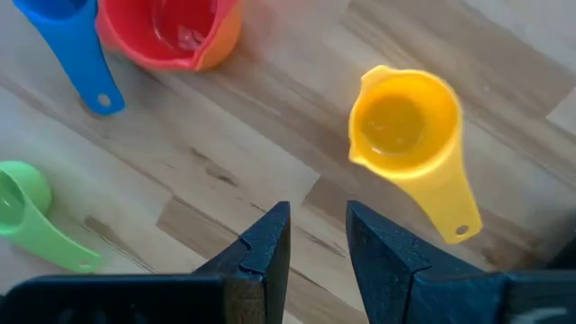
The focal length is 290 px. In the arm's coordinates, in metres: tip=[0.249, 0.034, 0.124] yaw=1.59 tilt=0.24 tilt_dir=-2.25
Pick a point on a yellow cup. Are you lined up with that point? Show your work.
Yellow cup: pixel (405, 126)
Spot straight below the gripper: (336, 151)
Gap right in the picture ≈ 0.052 m
Gap up in the picture ≈ 0.022 m
Picture right, in the arm's axes = (cos(yaw), sin(yaw)) = (cos(1.59), sin(1.59)) = (-0.019, 1.000)
Picture up, in the arm's axes = (-sin(yaw), cos(yaw)) = (-1.000, -0.019)
Move = gap right × picture right + gap up × picture up = 0.052 × (-0.019, 1.000) + 0.022 × (-1.000, -0.019) = (-0.023, 0.052) m
New position = tip + move = (0.249, 0.034) + (-0.023, 0.052) = (0.226, 0.086) m
Distance to move = √((-0.023)² + 0.052²) = 0.057 m
Lined up (within 0.02 m)? 0.057 ≥ 0.02, so no
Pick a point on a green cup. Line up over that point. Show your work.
Green cup: pixel (27, 229)
Spot straight below the gripper: (336, 151)
Gap right in the picture ≈ -0.268 m
Gap up in the picture ≈ -0.070 m
Picture right, in the arm's axes = (cos(yaw), sin(yaw)) = (cos(1.59), sin(1.59)) = (-0.019, 1.000)
Picture up, in the arm's axes = (-sin(yaw), cos(yaw)) = (-1.000, -0.019)
Move = gap right × picture right + gap up × picture up = -0.268 × (-0.019, 1.000) + (-0.070) × (-1.000, -0.019) = (0.075, -0.267) m
New position = tip + move = (0.249, 0.034) + (0.075, -0.267) = (0.324, -0.233) m
Distance to move = √(0.075² + (-0.267)²) = 0.277 m
Lined up before the move (within 0.02 m)? 0.277 ≥ 0.02, so no
